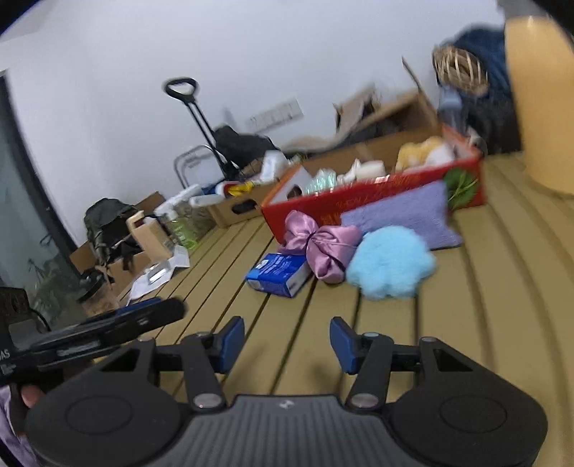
Prompt: Depth to the purple cloth, please. Reply in plain English.
Response: 28.0 cm, roughly.

Prompt: How wide is the blue packet from the gripper's point of view? Reply in plain English.
Response: About 5.6 cm across.

Prompt: Order the blue packet and the fluffy light-blue puff by distance to the camera: which is closest? Reply in plain English.
Response: Looks like the fluffy light-blue puff.

